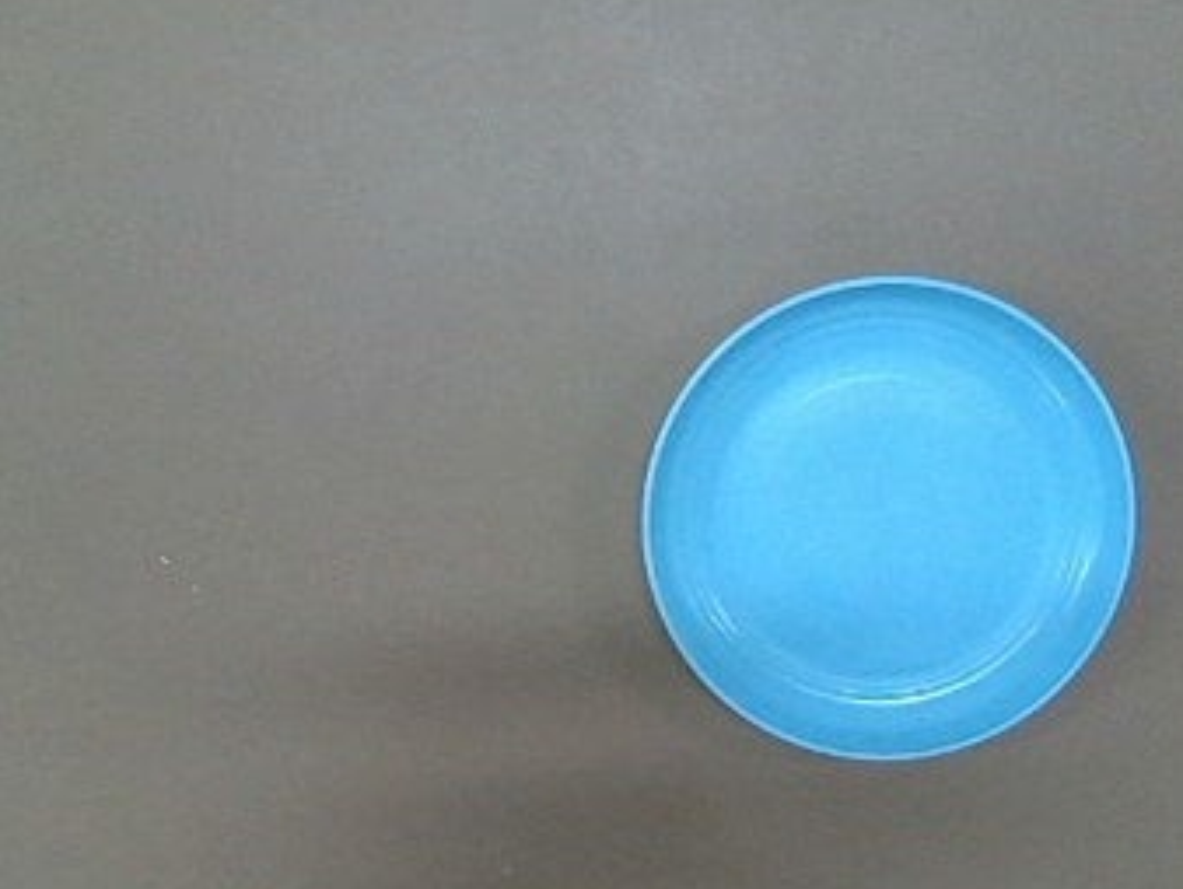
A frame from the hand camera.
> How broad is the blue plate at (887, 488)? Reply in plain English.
I'd estimate 196 mm.
